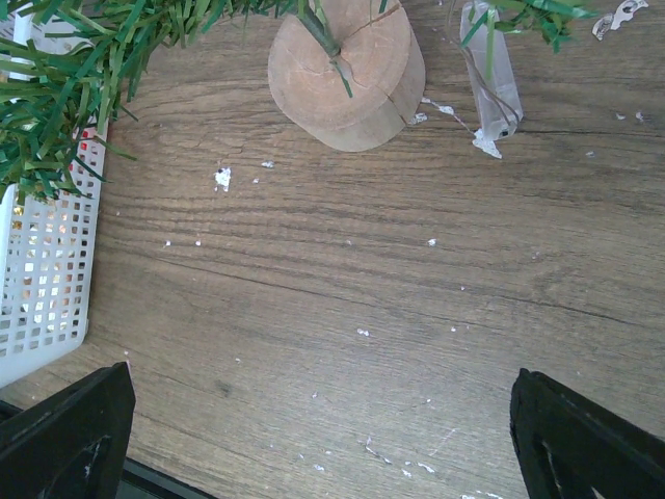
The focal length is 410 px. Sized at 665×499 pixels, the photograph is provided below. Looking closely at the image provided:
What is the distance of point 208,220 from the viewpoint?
34.0cm

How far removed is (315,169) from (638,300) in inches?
8.63

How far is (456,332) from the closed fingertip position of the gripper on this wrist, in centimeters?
18.5

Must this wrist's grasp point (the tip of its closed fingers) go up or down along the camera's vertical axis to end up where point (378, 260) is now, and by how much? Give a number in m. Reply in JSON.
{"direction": "up", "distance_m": 0.027}

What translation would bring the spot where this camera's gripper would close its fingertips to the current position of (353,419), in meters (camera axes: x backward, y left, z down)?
(-0.189, -0.015, 0.085)

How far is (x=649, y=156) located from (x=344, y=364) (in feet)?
0.740

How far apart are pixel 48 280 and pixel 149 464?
180mm

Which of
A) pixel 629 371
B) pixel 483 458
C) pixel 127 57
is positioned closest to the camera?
pixel 127 57

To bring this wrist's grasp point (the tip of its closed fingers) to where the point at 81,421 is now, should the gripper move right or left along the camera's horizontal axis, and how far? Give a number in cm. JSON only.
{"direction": "left", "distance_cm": 4.5}

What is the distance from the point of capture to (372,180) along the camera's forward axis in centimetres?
28.7

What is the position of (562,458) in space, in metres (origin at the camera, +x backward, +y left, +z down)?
(-0.074, -0.043, 0.039)

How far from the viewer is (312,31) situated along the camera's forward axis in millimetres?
222

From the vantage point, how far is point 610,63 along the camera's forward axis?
235mm

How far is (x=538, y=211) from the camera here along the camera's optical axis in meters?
0.246

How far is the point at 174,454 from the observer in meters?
0.343

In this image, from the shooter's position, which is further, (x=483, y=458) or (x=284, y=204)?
(x=284, y=204)

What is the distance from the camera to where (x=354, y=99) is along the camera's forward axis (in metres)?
0.241

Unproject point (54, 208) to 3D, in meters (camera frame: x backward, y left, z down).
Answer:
(-0.324, 0.223, -0.033)

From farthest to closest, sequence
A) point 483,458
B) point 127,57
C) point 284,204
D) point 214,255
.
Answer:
point 214,255
point 284,204
point 483,458
point 127,57

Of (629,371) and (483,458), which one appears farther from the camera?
(483,458)

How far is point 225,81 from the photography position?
1.117 ft

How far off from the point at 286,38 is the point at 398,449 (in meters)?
0.281

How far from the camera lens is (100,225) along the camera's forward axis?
389 mm

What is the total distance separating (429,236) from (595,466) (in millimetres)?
211

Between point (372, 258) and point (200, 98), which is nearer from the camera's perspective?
point (372, 258)

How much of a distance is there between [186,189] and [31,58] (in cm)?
24.7

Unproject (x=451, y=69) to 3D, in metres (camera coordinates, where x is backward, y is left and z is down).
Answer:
(-0.270, -0.081, -0.121)
